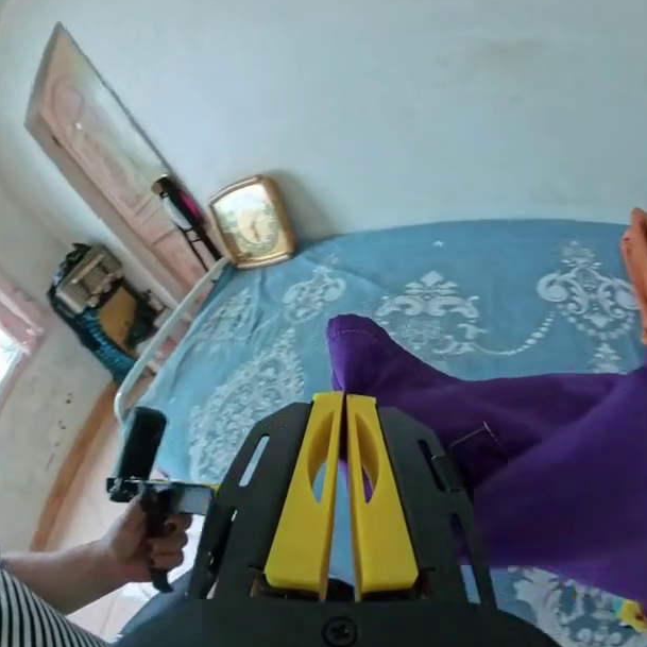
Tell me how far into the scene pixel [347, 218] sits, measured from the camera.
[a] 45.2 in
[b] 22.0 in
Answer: [a]
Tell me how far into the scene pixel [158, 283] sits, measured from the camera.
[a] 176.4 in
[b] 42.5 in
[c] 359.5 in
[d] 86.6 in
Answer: [d]
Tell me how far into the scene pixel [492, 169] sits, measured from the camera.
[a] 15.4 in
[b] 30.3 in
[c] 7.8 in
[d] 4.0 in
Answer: [b]
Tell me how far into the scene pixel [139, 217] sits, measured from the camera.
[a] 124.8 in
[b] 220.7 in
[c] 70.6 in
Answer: [c]
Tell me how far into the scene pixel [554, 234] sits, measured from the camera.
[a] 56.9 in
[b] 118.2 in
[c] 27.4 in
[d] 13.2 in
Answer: [c]
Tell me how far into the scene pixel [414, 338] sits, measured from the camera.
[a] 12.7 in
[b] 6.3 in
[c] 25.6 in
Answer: [c]
